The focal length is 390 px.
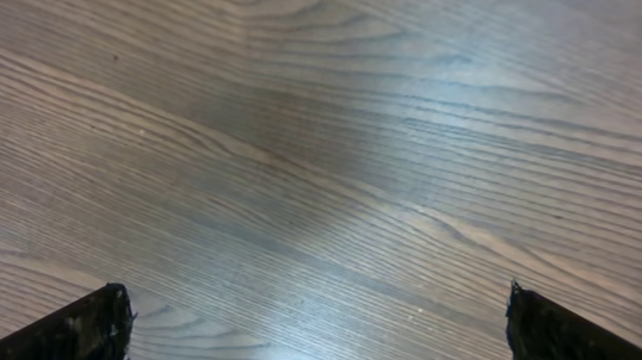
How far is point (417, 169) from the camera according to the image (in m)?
0.305

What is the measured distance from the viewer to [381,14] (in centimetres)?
28.4

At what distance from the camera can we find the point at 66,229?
0.334 metres

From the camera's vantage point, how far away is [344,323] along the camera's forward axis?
13.24 inches

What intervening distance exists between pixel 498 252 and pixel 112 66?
1.125 feet

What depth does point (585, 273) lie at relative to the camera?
0.315m

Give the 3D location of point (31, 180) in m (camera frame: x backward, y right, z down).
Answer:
(-0.327, -0.244, 0.000)

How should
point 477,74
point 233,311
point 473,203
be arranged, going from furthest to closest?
1. point 233,311
2. point 473,203
3. point 477,74

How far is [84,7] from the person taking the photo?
0.295m

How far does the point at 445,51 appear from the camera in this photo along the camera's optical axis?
28.6cm

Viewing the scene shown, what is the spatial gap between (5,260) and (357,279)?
1.018 feet

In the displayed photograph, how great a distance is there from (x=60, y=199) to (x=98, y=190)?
3.6 centimetres

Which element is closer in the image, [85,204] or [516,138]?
[516,138]

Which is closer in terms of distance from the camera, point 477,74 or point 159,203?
point 477,74

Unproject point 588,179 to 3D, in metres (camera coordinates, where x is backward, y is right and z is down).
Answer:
(-0.299, 0.210, -0.001)

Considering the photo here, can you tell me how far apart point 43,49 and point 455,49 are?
32.1cm

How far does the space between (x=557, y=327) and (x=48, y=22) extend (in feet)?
1.230

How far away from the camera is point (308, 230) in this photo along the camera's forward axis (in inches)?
12.63

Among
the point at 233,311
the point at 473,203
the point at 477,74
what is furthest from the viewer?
the point at 233,311

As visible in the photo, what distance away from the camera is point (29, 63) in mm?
307

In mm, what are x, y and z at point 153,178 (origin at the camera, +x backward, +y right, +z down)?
(-320, -138, -2)

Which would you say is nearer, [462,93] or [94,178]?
[462,93]

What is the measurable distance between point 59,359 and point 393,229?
26.7 cm
